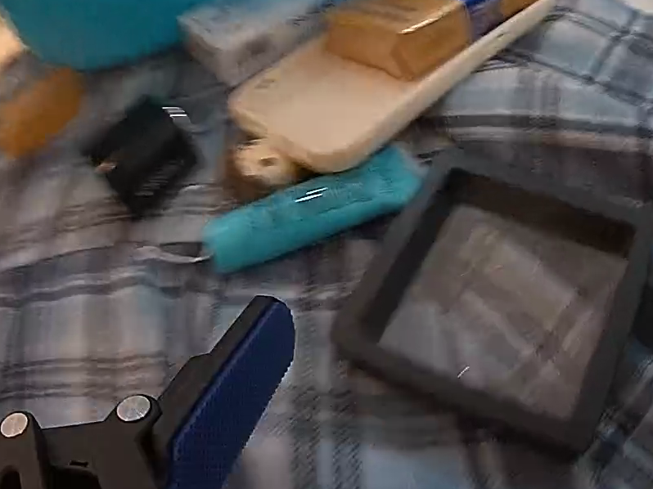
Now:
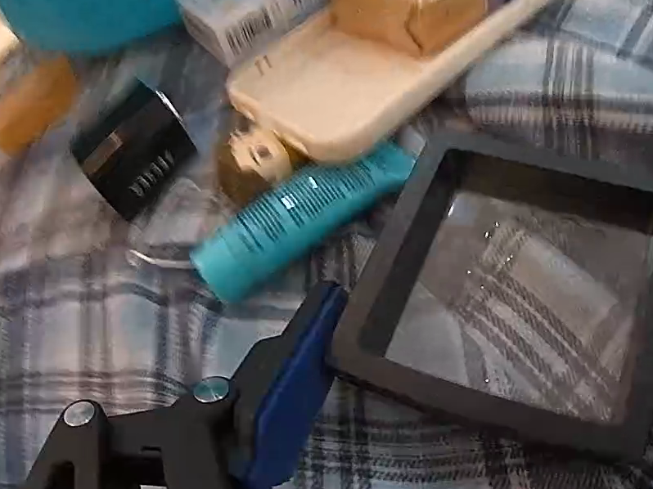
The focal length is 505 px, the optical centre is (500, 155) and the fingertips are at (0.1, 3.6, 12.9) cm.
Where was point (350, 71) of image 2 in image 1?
[343, 92]
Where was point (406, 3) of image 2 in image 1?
[394, 32]
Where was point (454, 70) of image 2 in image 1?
[436, 93]
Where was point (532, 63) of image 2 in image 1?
[505, 88]
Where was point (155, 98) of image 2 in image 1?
[160, 111]
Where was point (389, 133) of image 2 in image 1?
[378, 148]
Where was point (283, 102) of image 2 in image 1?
[283, 118]
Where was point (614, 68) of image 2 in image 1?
[579, 93]
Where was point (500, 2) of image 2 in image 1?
[479, 33]
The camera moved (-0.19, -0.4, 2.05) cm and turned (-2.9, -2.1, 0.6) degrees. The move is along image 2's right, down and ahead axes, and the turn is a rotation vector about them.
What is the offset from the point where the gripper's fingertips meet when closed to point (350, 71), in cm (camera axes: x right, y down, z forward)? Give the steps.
In image 1: (343, 92)
Lens distortion: small
Without the rotation = (343, 92) rotated by (2.9, 2.1, -0.6) degrees = (361, 68)
Shift in x = 361 - 350 = 11 px
Pixels from centre = 361 - 500 = -139 px
Depth = (focal length · move right - pixels from centre · move ahead) / shift = (505 · (-0.19) - (-139) · 2.05) / 11 = (-95.95 - (-284.95)) / 11 = 189 / 11 = 17.2 cm
Right of the camera ≈ -5.3 cm
Down from the camera ≈ -3.0 cm
Offset = (right, down, depth) - fingertips = (-5.3, -3.0, 17.2) - (0.1, 3.6, 12.9) = (-5.4, -6.6, 4.3) cm
Is that point where the fingertips would close? no
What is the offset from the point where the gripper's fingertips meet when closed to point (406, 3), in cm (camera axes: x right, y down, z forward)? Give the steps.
In image 1: (394, 32)
Lens distortion: small
Without the rotation = (394, 32) rotated by (2.9, 2.1, -0.6) degrees = (410, 7)
Shift in x = 410 - 406 = 4 px, too small to triangulate
Depth by eye ≈ 16.4 cm
Right of the camera ≈ -3.2 cm
Down from the camera ≈ -5.2 cm
Offset = (right, down, depth) - fingertips = (-3.2, -5.2, 16.4) - (0.1, 3.6, 12.9) = (-3.3, -8.8, 3.5) cm
Is that point where the fingertips would close? no
